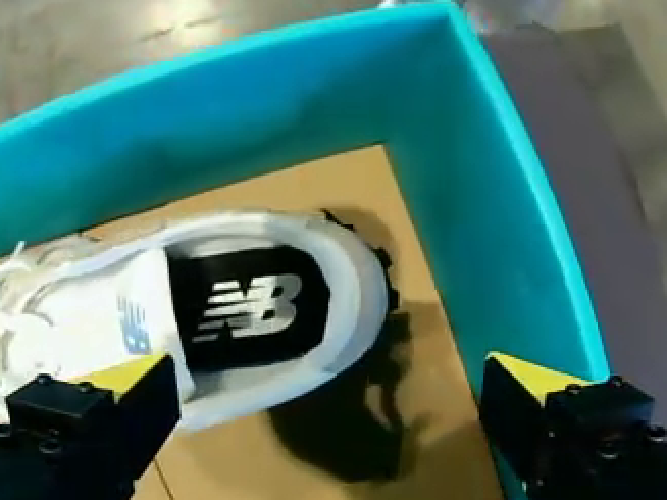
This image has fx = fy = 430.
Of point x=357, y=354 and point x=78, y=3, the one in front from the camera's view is point x=357, y=354.
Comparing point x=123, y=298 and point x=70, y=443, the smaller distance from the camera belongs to point x=70, y=443.
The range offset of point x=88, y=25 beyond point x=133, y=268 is 902 mm.
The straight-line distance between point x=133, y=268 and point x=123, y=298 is 13 mm.
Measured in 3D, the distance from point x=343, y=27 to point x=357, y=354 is 121 mm.
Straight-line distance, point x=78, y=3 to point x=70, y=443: 1530 mm.
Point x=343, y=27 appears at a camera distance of 140 mm.
